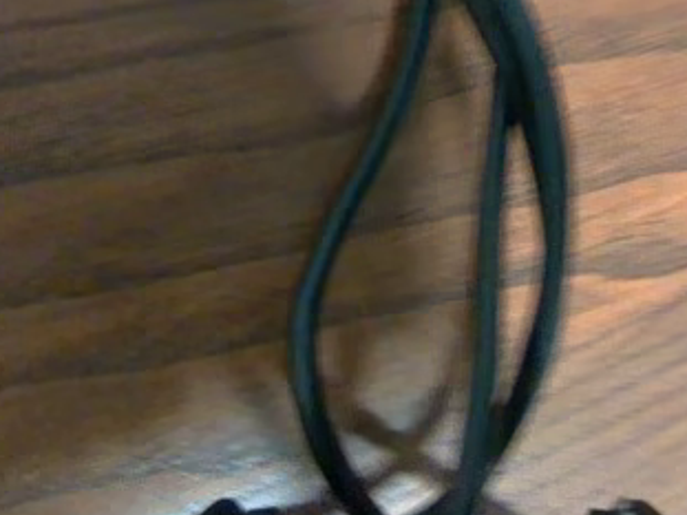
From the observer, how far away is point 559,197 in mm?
134

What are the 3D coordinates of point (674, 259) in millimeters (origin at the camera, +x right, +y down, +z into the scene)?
(70, 0, 145)

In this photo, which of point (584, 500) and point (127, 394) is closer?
point (127, 394)

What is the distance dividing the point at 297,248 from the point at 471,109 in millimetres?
42

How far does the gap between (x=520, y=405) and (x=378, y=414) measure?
28mm

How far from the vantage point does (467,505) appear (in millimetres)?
132

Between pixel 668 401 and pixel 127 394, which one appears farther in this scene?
pixel 668 401

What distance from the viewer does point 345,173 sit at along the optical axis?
0.127 metres

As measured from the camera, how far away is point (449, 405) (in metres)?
0.132

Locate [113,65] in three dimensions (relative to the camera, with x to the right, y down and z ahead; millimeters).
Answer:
(-35, -30, 118)

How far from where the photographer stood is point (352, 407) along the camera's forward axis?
0.418 ft

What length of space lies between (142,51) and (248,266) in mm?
37

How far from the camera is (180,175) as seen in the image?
120mm

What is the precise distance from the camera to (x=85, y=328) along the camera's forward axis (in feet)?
0.383

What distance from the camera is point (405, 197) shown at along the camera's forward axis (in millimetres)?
130

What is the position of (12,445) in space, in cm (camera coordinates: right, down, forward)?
(-5.0, 2.9, 11.4)

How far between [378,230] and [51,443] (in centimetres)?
6.2

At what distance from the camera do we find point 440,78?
131 mm

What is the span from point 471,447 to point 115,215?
7.4cm

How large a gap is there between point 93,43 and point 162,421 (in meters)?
0.060
